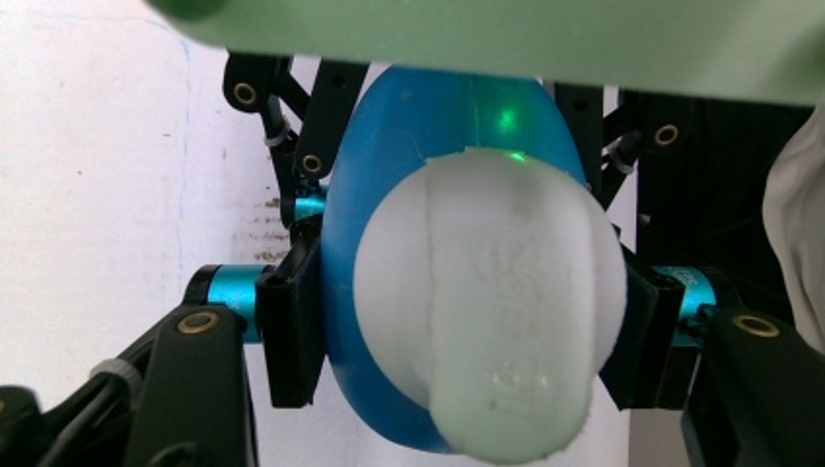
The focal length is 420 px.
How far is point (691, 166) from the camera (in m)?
0.38
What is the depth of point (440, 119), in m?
0.08
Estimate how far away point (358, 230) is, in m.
0.08
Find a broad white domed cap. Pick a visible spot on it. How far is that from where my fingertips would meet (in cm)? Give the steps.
Where the fingertips would meet: at (450, 257), depth: about 11.2 cm
Broad white domed cap: at (491, 287), depth: about 5.5 cm
Forward = object depth - fingertip depth = 5.5 - 11.2 = -5.7 cm
Right of the fingertips: about 0.0 cm
Down from the fingertips: about 0.0 cm
Total distance = sqrt(forward^2 + right^2 + down^2) = sqrt((-5.7)^2 + 0.0^2 + 0.0^2) = 5.7 cm
